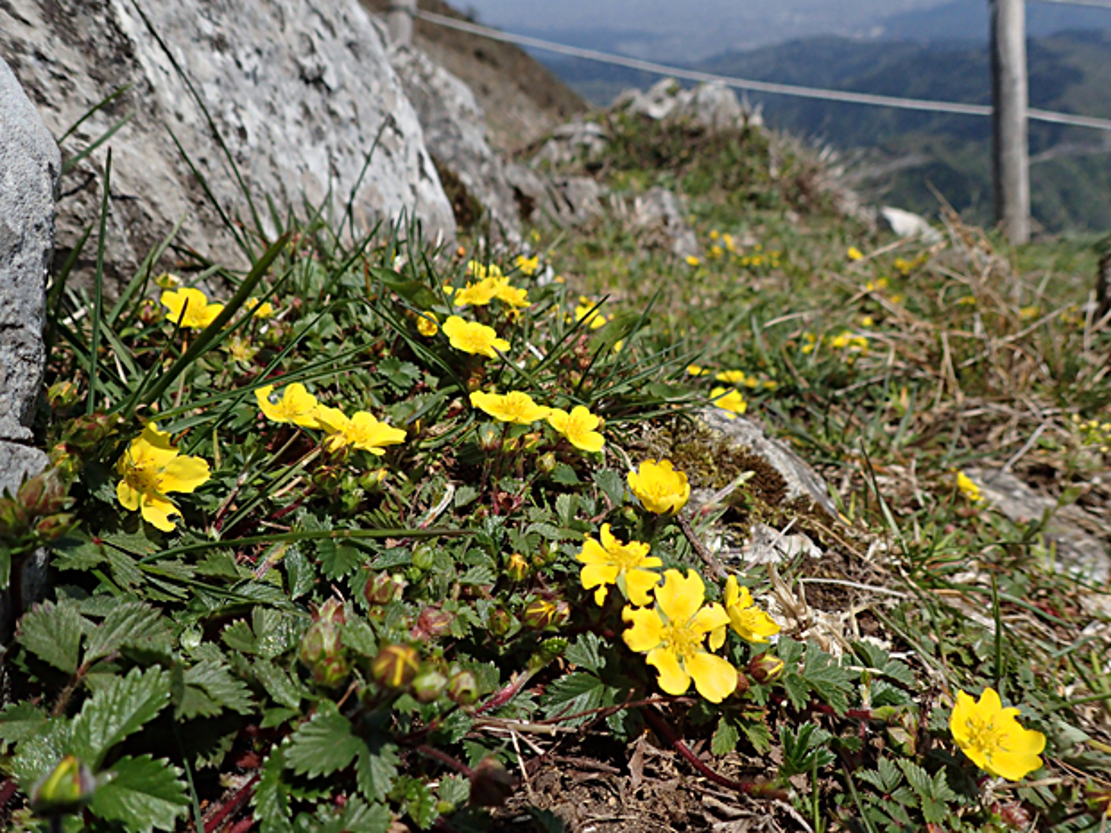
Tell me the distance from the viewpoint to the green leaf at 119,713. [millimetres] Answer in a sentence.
Its depth is about 131 millimetres.
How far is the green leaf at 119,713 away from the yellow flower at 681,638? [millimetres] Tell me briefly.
Around 92 millimetres.
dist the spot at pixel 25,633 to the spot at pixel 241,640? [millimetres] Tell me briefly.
Estimated: 32 millimetres.
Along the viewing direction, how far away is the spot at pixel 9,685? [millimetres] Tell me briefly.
About 141 millimetres from the camera.
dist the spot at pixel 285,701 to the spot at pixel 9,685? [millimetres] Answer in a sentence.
I'd say 45 millimetres.
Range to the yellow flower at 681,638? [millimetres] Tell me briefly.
Approximately 155 millimetres.
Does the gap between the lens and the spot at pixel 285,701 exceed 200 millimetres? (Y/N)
N
